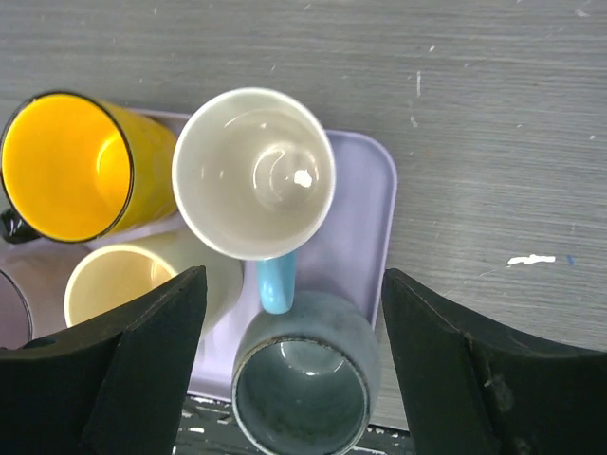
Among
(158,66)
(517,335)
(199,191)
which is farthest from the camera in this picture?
(158,66)

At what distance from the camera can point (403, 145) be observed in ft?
0.882

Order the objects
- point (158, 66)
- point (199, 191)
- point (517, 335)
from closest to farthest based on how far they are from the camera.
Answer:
1. point (517, 335)
2. point (199, 191)
3. point (158, 66)

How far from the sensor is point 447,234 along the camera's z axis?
10.71 inches

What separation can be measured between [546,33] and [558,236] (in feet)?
0.452

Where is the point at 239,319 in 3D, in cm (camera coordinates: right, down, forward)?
(-4.8, 7.2, 30.2)

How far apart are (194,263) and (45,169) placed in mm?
120

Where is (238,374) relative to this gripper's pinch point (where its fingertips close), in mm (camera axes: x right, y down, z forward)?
(-31, 62, 59)

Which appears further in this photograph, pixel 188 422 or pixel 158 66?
pixel 188 422

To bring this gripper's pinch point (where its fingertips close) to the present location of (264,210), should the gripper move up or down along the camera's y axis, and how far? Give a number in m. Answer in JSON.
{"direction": "up", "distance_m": 0.032}

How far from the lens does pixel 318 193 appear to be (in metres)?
0.278

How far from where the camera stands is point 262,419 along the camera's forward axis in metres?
0.234

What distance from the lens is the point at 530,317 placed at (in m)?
0.271

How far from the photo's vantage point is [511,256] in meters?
0.267

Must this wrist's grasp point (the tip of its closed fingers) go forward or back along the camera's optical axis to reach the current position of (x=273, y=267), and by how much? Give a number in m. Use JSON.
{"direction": "forward", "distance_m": 0.046}

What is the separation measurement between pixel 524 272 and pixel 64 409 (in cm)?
28.9

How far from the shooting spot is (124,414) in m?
0.079

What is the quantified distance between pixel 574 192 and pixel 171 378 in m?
0.282

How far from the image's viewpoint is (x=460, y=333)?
3.16 inches

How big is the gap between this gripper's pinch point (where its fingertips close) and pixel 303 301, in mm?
86

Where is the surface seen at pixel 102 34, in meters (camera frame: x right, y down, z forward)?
(-0.154, -0.155, 0.290)

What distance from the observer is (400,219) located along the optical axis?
0.905 ft

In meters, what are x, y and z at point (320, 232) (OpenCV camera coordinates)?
(0.017, 0.001, 0.285)

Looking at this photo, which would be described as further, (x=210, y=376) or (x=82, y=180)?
(x=210, y=376)

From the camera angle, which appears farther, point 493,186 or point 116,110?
point 493,186

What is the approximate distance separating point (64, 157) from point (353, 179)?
20.4 centimetres

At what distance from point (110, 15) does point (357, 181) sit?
0.231 metres
